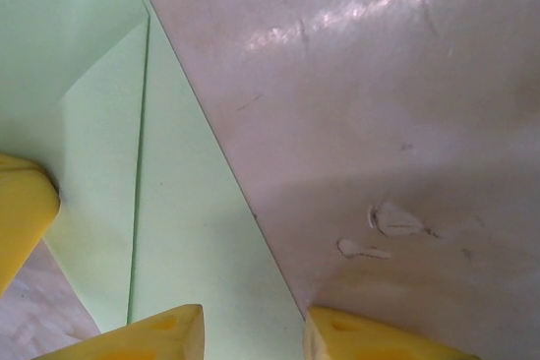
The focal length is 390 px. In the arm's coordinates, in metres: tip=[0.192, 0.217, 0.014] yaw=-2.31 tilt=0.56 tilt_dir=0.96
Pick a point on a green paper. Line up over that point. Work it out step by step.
Green paper: at (41, 16)
Going straight down, the gripper lands at: (265, 308)
Error right in the image ≈ -0.061 m
Error up in the image ≈ 0.064 m
Image right, in the arm's axes = (cos(yaw), sin(yaw)) = (cos(-2.31), sin(-2.31)) = (-0.674, -0.739)
Image up, in the arm's axes = (-sin(yaw), cos(yaw)) = (0.739, -0.674)
Move = error right × image right + error up × image up = -0.061 × (-0.674, -0.739) + 0.064 × (0.739, -0.674) = (0.088, 0.002) m
New position = tip + move = (0.192, 0.217) + (0.088, 0.002) = (0.280, 0.219) m
Distance to move = √(0.088² + 0.002²) = 0.088 m
Lined up already (within 0.02 m)? 0.088 ≥ 0.02, so no
